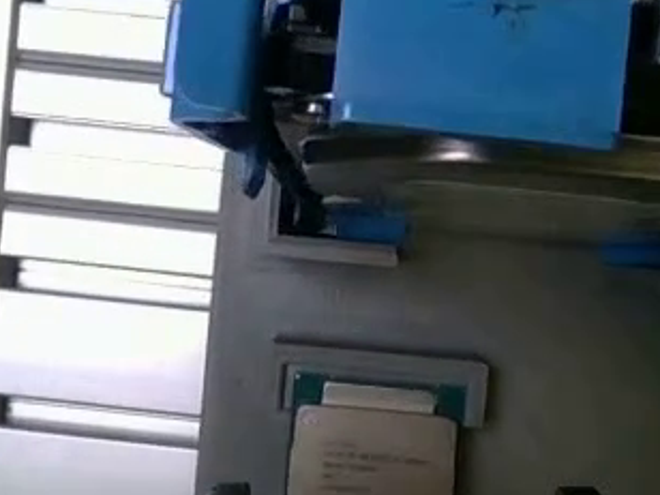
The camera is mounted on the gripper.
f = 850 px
Prompt: How far would I have to move to get from the cpu located at (371,470) to the blue bracket located at (476,20) in a straight line? No need to be exact.
Response: ~16 cm

Prompt: Quick one: the blue bracket located at (476,20) nearer the lens than the cpu located at (371,470)? Write 1 for yes and 0 for no.
Response: 1

Prompt: From the camera, how far is the spot at pixel (148,7)? No need to be exact.
Response: ~23 cm

Prompt: Find which of the spot at pixel (438,97) and the spot at pixel (309,354) lies farther from the camera.
Response: The spot at pixel (309,354)

